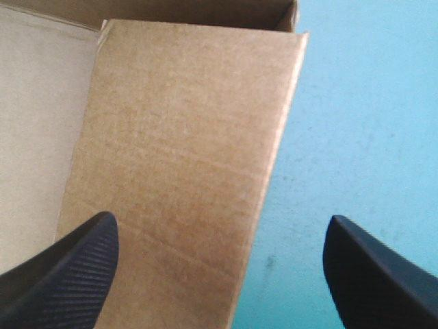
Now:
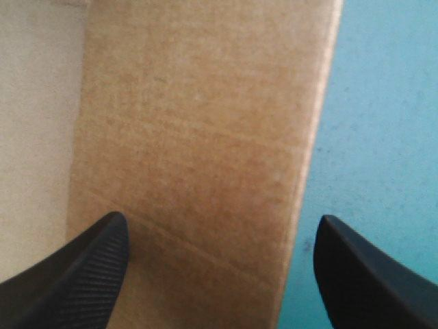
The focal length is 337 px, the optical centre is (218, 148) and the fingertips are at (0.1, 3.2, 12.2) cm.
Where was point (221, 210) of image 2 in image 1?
[198, 220]
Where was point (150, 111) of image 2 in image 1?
[144, 139]
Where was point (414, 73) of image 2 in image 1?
[367, 119]
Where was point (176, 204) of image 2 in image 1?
[161, 215]
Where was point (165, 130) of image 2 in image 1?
[156, 155]
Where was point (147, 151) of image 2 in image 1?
[139, 170]
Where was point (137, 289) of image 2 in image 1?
[120, 286]
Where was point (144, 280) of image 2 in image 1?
[128, 278]
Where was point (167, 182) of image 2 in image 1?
[154, 197]
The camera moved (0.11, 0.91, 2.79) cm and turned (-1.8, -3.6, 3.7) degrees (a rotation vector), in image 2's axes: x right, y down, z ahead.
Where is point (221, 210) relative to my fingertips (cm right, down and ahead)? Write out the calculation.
Same point in image 1: (198, 220)
Lens distortion: small
Corrected for the turn = (198, 220) rotated by (1.8, 3.6, -3.7) degrees = (224, 209)
Disparity in x = 224 - 221 = 3 px, too small to triangulate
Depth ≈ 10.0 cm
Right of the camera = (x - centre x) · depth / focal length = (221 - 218) · 10.0 / 337 = 0.1 cm
Down from the camera = (y - centre y) · depth / focal length = (210 - 148) · 10.0 / 337 = 1.8 cm
Offset = (right, down, depth) - fingertips = (0.1, 1.8, 10.0) - (0.1, 3.2, 12.2) = (0.0, -1.4, -2.2) cm
Between the fingers? no
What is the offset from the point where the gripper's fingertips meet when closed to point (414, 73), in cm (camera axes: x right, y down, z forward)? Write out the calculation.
Same point in image 1: (367, 119)
Lens distortion: small
Corrected for the turn = (367, 119) rotated by (1.8, 3.6, -3.7) degrees = (391, 97)
Disparity in y = 97 - 73 = 24 px
Pixels from centre = 97 - 148 = -51 px
Depth = (focal length · move down - pixels from centre · move ahead) / disparity = (337 · 0.91 - (-51) · 2.79) / 24 = (306.67 - (-142.29)) / 24 = 448.96 / 24 = 18.7 cm
Right of the camera ≈ 10.7 cm
Down from the camera ≈ -4.1 cm
Offset = (right, down, depth) - fingertips = (10.7, -4.1, 18.7) - (0.1, 3.2, 12.2) = (10.6, -7.3, 6.5) cm
Between the fingers? no
